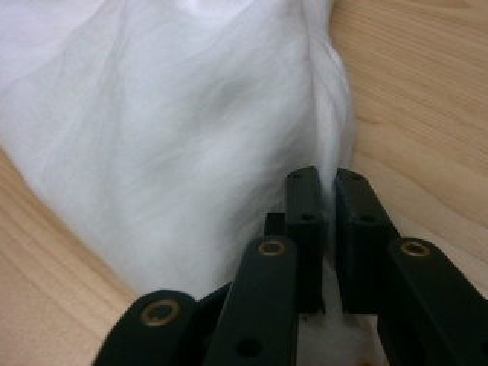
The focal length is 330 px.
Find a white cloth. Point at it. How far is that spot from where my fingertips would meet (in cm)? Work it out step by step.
Where the fingertips would meet: at (316, 202), depth ≈ 11.2 cm
White cloth: at (157, 104), depth ≈ 10.2 cm
Forward = object depth - fingertip depth = 10.2 - 11.2 = -1.0 cm
Right of the fingertips ≈ -5.0 cm
Down from the fingertips ≈ -3.1 cm
Distance = √(forward² + right² + down²) = √((-1.0)² + (-5.0)² + (-3.1)²) = 6.0 cm
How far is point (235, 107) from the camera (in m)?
0.105
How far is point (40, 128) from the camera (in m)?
0.107
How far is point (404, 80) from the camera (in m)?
0.148
